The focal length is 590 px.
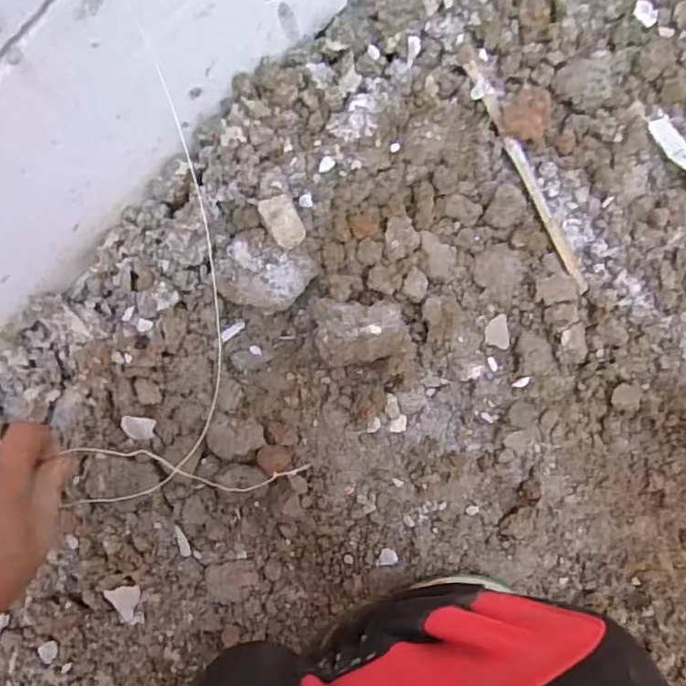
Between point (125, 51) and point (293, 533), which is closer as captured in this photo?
point (125, 51)

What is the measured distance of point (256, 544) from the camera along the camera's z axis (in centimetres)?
55.1

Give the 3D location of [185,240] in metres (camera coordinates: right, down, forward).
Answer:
(-0.138, -0.081, 0.537)

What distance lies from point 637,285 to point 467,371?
0.17 meters

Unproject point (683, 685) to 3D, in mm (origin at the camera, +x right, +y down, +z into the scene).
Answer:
(333, 337, 532)

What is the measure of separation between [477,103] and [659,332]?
0.26 meters

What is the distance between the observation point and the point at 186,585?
54.3 centimetres

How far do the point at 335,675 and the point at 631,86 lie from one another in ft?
1.87

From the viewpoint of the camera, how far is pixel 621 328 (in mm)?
549

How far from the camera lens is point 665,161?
1.874 ft

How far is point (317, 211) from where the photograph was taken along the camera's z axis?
0.56 metres

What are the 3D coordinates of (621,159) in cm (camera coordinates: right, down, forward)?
(24.6, -15.2, 57.5)

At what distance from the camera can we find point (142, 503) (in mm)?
550

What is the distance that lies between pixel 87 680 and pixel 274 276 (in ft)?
1.41

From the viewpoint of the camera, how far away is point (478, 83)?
560mm

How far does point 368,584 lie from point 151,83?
0.45m

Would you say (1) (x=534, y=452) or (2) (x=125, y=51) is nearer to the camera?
(2) (x=125, y=51)

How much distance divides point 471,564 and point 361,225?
323 mm

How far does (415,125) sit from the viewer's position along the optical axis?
1.849ft

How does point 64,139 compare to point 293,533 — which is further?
point 293,533

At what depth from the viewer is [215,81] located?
1.669 ft
